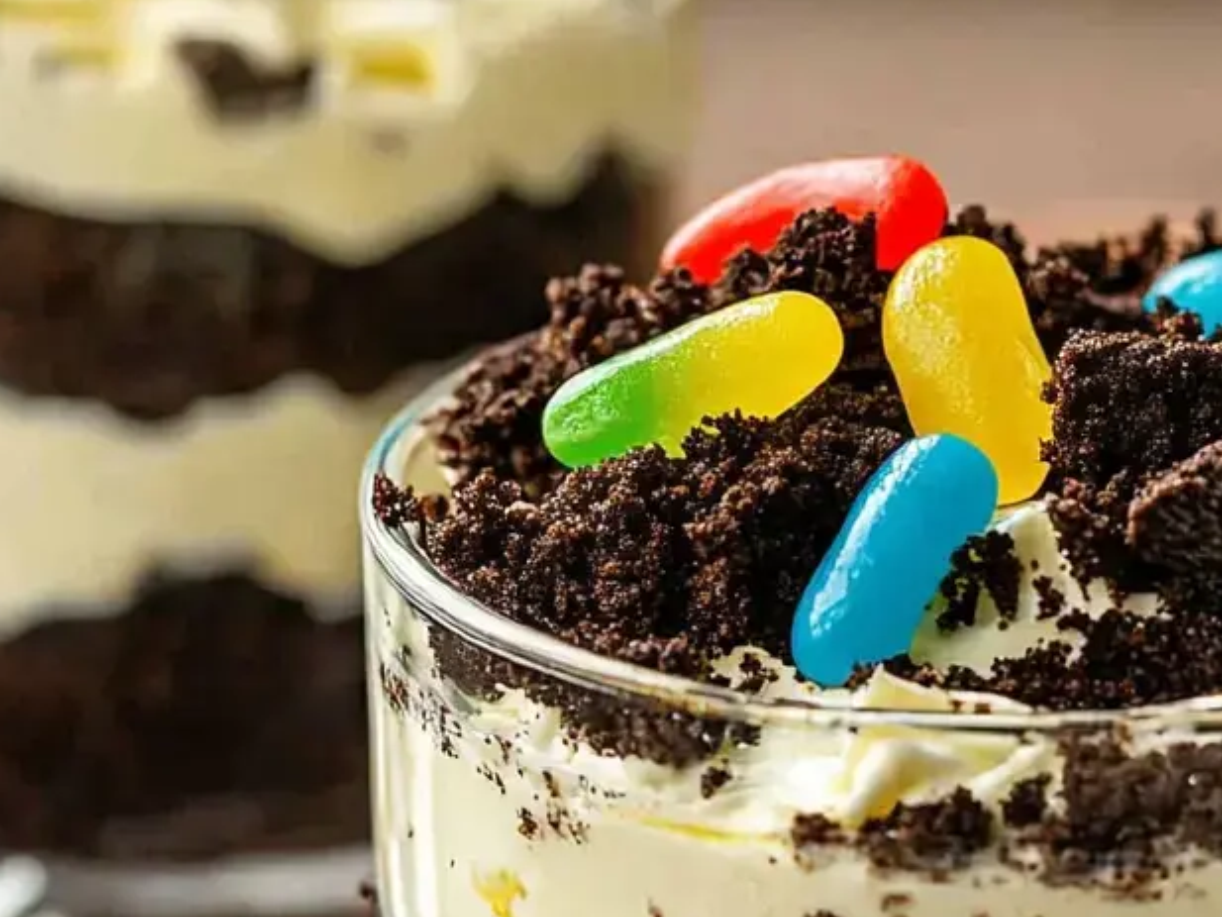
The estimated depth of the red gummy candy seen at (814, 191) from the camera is 46.2 cm.
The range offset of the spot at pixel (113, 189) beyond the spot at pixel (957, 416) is 14.8 cm.
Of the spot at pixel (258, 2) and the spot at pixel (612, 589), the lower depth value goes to the spot at pixel (612, 589).
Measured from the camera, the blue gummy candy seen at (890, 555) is 41.6 cm away.
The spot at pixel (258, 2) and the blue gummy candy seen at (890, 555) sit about 18.7 cm from each other.
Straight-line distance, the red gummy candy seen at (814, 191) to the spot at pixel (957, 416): 3.7 cm.
